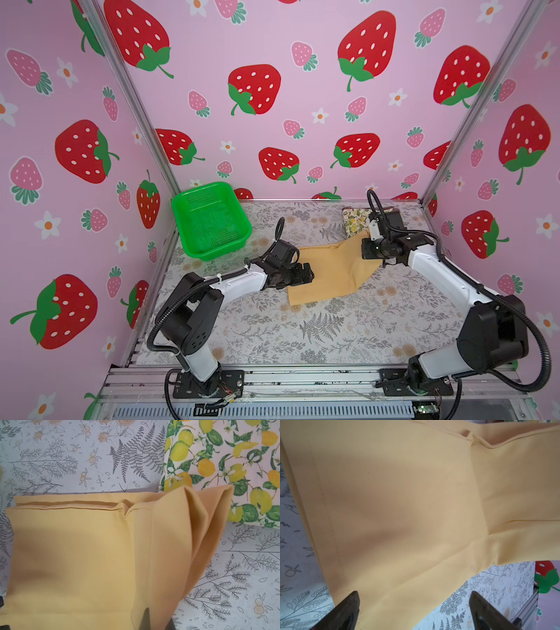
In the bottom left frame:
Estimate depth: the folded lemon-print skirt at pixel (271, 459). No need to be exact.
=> The camera is 17cm from the folded lemon-print skirt at pixel (271, 459).
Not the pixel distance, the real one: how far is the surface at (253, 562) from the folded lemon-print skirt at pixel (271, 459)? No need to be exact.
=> I get 13cm.
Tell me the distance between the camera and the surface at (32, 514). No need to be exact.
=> About 30cm.
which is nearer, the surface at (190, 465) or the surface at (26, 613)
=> The closer one is the surface at (190, 465).
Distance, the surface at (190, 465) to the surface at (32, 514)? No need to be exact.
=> I get 28cm.
